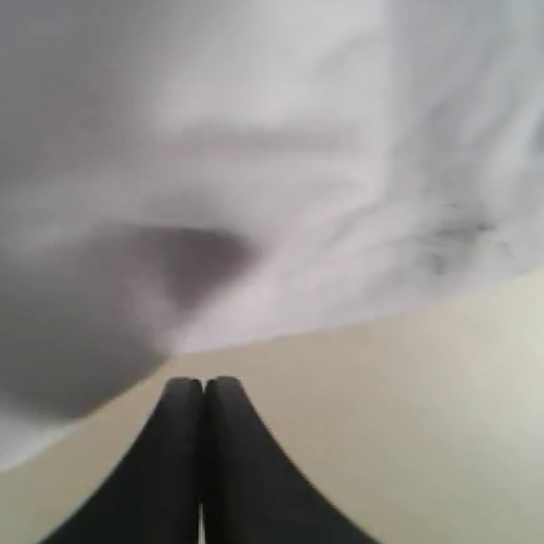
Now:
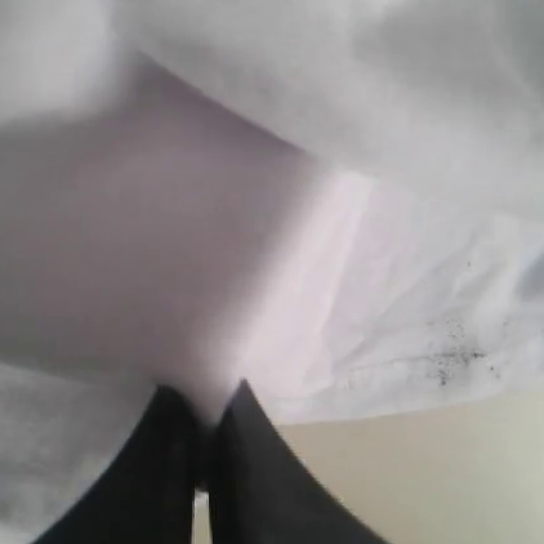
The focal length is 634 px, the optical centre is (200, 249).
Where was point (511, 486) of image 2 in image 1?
[487, 454]
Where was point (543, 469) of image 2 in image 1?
[520, 429]
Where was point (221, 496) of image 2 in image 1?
on the gripper
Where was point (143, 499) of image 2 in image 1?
on the gripper
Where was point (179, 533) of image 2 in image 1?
on the gripper
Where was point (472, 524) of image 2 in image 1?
[449, 501]
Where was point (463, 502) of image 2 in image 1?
[437, 480]
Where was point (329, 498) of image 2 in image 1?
on the gripper
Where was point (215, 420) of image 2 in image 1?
on the gripper
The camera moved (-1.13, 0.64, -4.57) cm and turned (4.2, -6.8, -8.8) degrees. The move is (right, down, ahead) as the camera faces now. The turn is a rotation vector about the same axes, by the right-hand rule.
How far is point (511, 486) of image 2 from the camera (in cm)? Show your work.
Same point in image 1: (487, 454)
Lens distortion: small
Corrected for the turn = (487, 454) rotated by (-4.2, 6.8, 8.8) degrees = (551, 573)
Shift in y = 573 - 486 = 87 px
Pixels from centre = 573 - 249 = 324 px
Depth = (focal length * move down - pixels from centre * move ahead) / shift = (634 * 0.64 - 324 * (-4.57)) / 87 = (405.76 - (-1480.68)) / 87 = 1886.44 / 87 = 21.7 cm
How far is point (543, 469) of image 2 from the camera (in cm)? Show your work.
Same point in image 1: (520, 429)
Lens distortion: small
Corrected for the turn = (520, 429) rotated by (-4.2, 6.8, 8.8) degrees = (592, 553)
Shift in y = 553 - 469 = 84 px
Pixels from centre = 553 - 249 = 304 px
Depth = (focal length * move down - pixels from centre * move ahead) / shift = (634 * 0.64 - 304 * (-4.57)) / 84 = (405.76 - (-1389.28)) / 84 = 1795.04 / 84 = 21.4 cm
